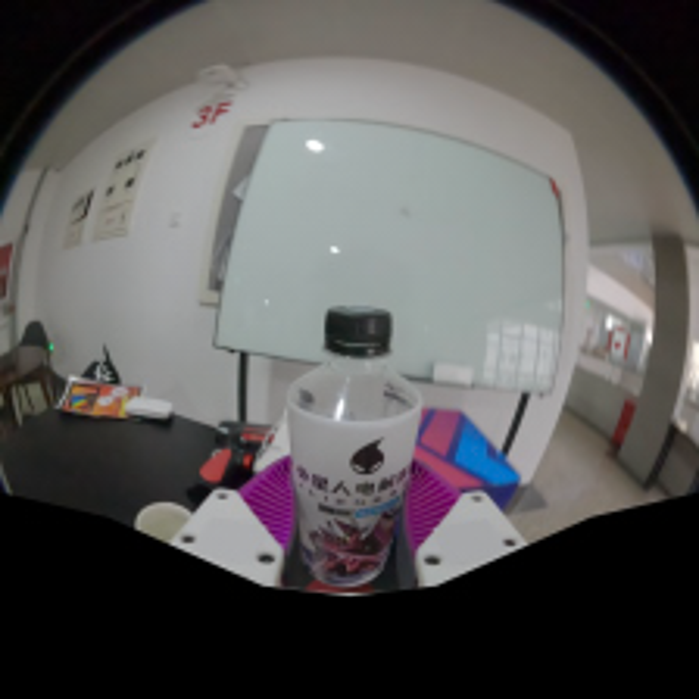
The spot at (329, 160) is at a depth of 75.6 cm.
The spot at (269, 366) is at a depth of 127.3 cm.
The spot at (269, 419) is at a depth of 133.6 cm.
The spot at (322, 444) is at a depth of 9.7 cm.
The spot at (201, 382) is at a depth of 133.5 cm.
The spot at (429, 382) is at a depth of 80.0 cm.
